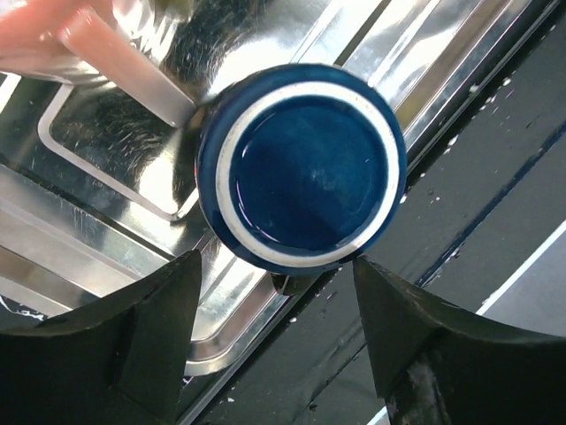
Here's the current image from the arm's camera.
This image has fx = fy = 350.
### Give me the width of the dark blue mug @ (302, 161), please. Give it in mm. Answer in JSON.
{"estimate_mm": 77}

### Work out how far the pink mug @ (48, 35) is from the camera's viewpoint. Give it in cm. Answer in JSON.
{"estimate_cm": 9.9}

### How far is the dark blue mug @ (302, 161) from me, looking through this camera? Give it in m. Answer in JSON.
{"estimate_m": 0.122}

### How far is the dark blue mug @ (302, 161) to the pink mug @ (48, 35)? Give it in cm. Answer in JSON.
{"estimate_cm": 8.5}

